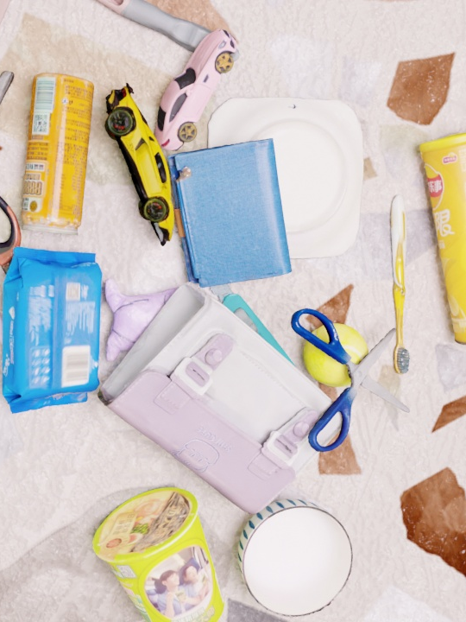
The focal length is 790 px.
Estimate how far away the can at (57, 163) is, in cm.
75.2
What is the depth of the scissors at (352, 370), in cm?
76.0
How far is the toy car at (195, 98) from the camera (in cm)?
75.1
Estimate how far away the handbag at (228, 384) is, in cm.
75.9
